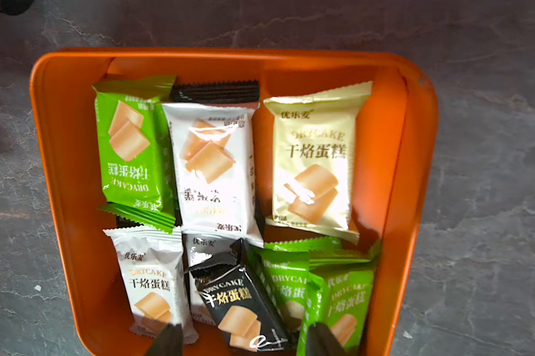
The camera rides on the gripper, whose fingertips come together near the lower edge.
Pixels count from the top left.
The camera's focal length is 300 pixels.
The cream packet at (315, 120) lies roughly 0.106 metres from the fingertips.
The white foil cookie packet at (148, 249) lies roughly 0.123 metres from the fingertips.
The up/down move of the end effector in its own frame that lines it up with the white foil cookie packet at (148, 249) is 0.045 metres down.
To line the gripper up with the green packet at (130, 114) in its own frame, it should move 0.063 metres left and 0.039 metres up.
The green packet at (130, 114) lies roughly 0.126 metres from the fingertips.
